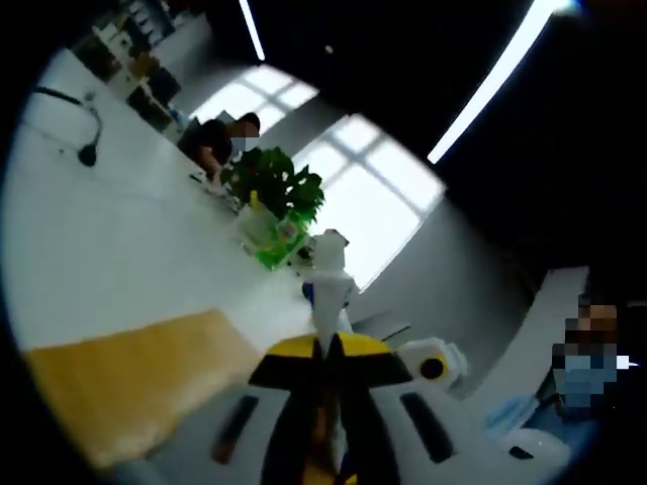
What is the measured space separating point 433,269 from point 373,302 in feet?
2.748

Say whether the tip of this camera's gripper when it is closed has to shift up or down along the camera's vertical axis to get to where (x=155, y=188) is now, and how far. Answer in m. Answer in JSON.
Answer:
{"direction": "up", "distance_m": 0.150}

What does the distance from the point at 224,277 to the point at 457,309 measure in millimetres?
2760

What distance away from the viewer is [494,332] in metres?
2.116

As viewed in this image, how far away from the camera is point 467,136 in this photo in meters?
1.856

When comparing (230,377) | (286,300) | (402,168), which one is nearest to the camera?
(230,377)

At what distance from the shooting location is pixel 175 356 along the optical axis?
0.089m

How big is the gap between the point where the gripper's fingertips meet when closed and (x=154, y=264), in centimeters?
19.9

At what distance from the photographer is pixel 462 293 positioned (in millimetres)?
2255

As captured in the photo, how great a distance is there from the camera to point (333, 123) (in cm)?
262.3

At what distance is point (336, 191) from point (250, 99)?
2.247m

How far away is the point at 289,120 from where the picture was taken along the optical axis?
264.9 centimetres

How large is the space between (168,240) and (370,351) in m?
0.294

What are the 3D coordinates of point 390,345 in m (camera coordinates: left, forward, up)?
(-0.735, 2.217, -1.256)

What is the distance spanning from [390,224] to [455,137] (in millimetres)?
1259

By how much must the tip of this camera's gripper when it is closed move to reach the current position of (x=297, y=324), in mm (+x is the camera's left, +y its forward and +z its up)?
(64, 294, -130)

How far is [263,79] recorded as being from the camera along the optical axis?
2825 mm

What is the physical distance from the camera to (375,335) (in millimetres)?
920

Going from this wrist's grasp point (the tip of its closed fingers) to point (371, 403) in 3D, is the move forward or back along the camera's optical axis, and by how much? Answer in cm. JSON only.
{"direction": "back", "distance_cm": 7.4}

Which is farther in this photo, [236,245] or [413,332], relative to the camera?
[413,332]

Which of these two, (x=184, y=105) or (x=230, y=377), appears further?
(x=184, y=105)

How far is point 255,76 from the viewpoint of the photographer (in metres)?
2.848

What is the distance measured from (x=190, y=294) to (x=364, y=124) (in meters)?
3.032

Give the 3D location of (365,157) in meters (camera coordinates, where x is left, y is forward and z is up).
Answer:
(-0.472, 2.564, 1.070)

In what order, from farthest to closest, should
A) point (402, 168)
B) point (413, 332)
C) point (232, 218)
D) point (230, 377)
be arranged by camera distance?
1. point (402, 168)
2. point (413, 332)
3. point (232, 218)
4. point (230, 377)

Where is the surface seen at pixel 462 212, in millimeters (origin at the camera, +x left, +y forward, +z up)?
(-1795, 2417, 363)

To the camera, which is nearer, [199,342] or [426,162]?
[199,342]
